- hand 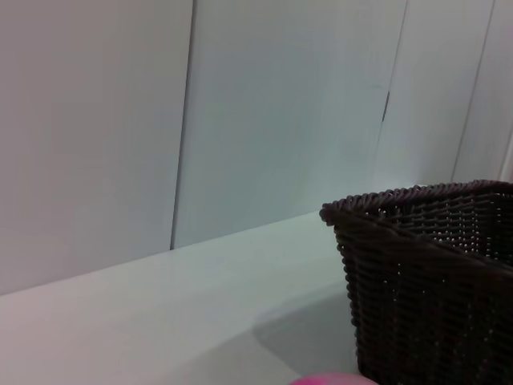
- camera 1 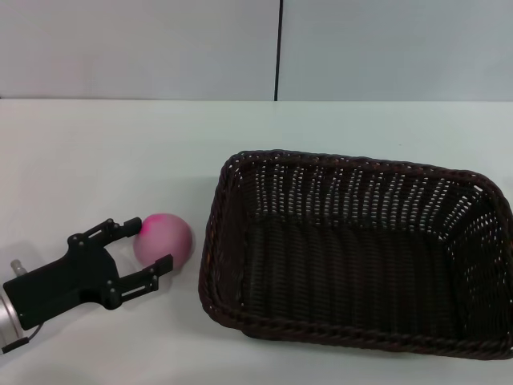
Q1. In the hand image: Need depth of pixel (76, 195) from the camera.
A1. about 0.457 meters

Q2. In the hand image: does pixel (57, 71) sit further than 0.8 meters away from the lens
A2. nope

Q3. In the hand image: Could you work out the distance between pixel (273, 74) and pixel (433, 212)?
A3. about 0.241 meters

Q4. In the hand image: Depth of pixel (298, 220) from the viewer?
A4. about 0.736 meters

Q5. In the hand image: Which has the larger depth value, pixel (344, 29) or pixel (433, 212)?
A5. pixel (344, 29)

